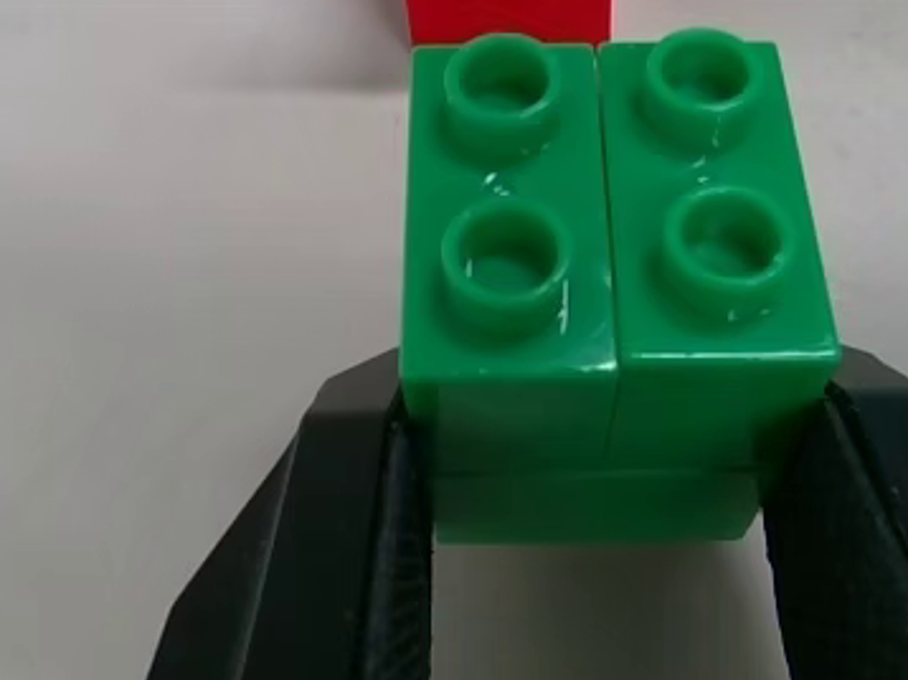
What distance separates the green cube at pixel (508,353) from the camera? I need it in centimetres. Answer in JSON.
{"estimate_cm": 7.6}

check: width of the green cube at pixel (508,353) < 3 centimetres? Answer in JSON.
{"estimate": true}

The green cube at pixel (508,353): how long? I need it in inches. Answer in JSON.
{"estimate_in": 1.5}

